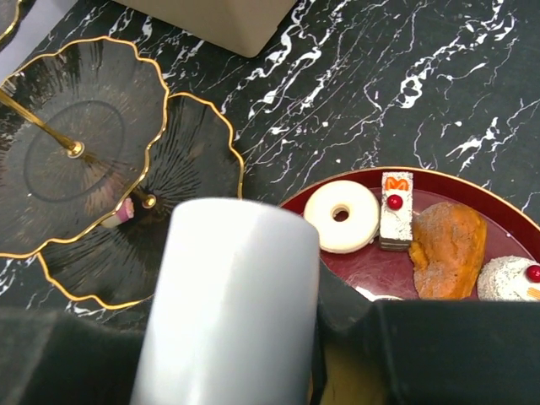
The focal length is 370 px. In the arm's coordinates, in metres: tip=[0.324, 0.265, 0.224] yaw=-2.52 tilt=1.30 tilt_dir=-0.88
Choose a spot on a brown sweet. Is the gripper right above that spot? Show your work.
Brown sweet: at (450, 225)
Where the gripper would land: (330, 315)
Error right in the picture ≈ 0.110 m
Error up in the picture ≈ 0.064 m
Picture right, in the arm's axes = (cos(yaw), sin(yaw)) = (cos(-2.52), sin(-2.52)) = (-0.813, -0.582)
Picture up, in the arm's axes = (-sin(yaw), cos(yaw)) = (0.582, -0.813)
Move = error right * picture right + error up * picture up = 0.110 * (-0.813, -0.582) + 0.064 * (0.582, -0.813) = (-0.052, -0.116) m
Goal = tip + move = (0.324, 0.265) + (-0.052, -0.116) = (0.272, 0.149) m
Distance to move = sqrt((-0.052)^2 + (-0.116)^2) = 0.127 m
Lined up (within 0.02 m)? 0.127 >= 0.02, so no
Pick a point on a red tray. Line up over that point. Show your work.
Red tray: at (375, 269)
Where the gripper would land: (330, 315)
Error right in the picture ≈ 0.045 m
Error up in the picture ≈ 0.038 m
Picture right, in the arm's axes = (cos(yaw), sin(yaw)) = (cos(-2.52), sin(-2.52)) = (-0.813, -0.582)
Picture up, in the arm's axes = (-sin(yaw), cos(yaw)) = (0.582, -0.813)
Move = error right * picture right + error up * picture up = 0.045 * (-0.813, -0.582) + 0.038 * (0.582, -0.813) = (-0.014, -0.057) m
Goal = tip + move = (0.324, 0.265) + (-0.014, -0.057) = (0.310, 0.208) m
Distance to move = sqrt((-0.014)^2 + (-0.057)^2) = 0.059 m
Lined up before moving (within 0.02 m)? 0.059 >= 0.02, so no
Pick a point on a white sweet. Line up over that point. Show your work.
White sweet: at (341, 196)
Where the gripper would land: (330, 315)
Error right in the picture ≈ 0.021 m
Error up in the picture ≈ 0.100 m
Picture right, in the arm's axes = (cos(yaw), sin(yaw)) = (cos(-2.52), sin(-2.52)) = (-0.813, -0.582)
Picture up, in the arm's axes = (-sin(yaw), cos(yaw)) = (0.582, -0.813)
Move = error right * picture right + error up * picture up = 0.021 * (-0.813, -0.582) + 0.100 * (0.582, -0.813) = (0.041, -0.094) m
Goal = tip + move = (0.324, 0.265) + (0.041, -0.094) = (0.365, 0.171) m
Distance to move = sqrt(0.041^2 + (-0.094)^2) = 0.103 m
Lined up before moving (within 0.02 m)? 0.103 >= 0.02, so no
